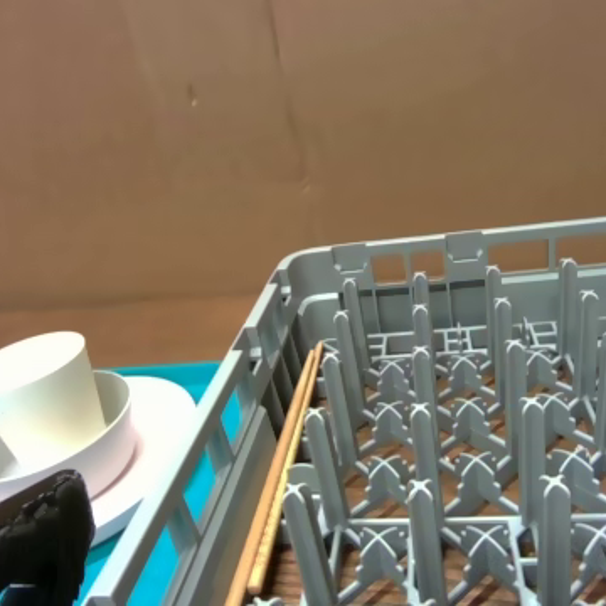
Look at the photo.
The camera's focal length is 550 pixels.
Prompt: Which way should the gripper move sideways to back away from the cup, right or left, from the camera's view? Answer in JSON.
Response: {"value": "right"}

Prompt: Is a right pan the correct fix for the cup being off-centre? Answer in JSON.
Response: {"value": "no"}

